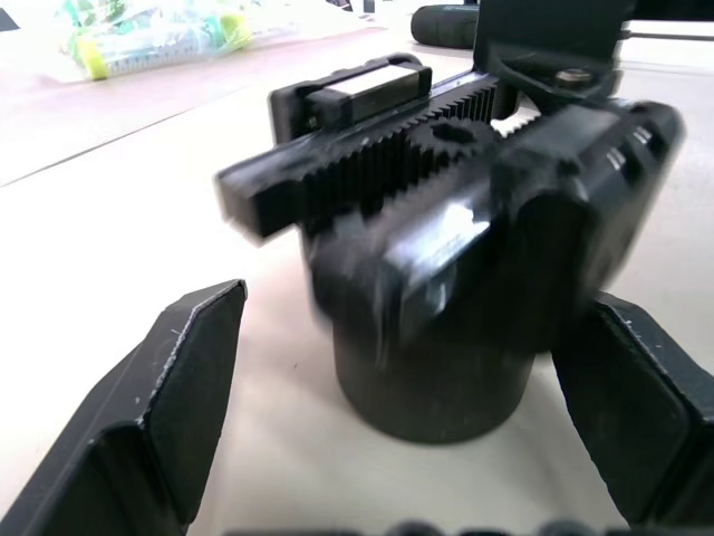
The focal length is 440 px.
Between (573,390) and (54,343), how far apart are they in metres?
0.14

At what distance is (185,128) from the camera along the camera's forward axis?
275 mm

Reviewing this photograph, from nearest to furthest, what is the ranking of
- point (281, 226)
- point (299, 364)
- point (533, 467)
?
point (281, 226), point (533, 467), point (299, 364)

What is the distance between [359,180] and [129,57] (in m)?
0.41

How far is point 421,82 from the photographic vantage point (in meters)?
0.08

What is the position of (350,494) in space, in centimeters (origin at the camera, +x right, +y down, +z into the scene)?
(-0.1, 4.6, 8.8)

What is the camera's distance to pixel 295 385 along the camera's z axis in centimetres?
11.0

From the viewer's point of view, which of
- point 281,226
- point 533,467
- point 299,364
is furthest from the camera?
point 299,364

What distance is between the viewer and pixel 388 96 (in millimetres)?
78

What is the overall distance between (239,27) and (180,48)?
2.71 inches

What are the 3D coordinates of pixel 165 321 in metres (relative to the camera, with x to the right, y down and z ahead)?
(-0.031, 0.009, 0.073)

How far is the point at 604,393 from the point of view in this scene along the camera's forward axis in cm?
7.4

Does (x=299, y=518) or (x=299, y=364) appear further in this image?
(x=299, y=364)

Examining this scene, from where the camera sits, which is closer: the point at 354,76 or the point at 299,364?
the point at 354,76

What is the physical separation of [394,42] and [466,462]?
1.460 feet

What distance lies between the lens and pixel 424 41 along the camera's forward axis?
1.483 ft

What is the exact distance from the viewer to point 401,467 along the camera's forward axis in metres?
0.09

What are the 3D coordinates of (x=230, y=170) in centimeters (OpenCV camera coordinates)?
(-2.0, -1.5, 7.2)

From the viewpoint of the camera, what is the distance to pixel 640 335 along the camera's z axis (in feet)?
0.23

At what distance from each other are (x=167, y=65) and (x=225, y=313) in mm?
405

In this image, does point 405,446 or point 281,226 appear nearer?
point 281,226

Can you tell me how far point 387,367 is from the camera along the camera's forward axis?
8.9cm

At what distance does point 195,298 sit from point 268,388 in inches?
1.40
